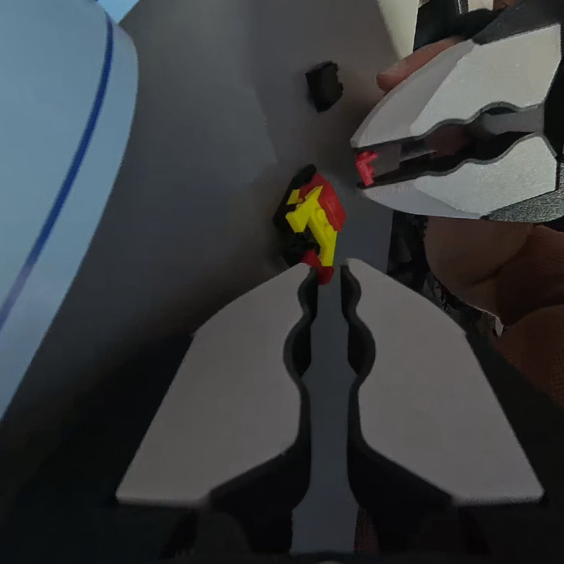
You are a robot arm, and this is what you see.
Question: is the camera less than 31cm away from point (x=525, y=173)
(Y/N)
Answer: Y.

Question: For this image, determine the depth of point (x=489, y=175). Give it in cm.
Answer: 16.8cm.

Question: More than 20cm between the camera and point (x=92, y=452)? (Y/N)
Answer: N.

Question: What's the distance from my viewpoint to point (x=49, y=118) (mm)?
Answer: 72mm.

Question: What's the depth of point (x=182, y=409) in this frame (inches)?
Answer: 3.1in.

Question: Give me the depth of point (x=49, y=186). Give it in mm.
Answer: 71mm.

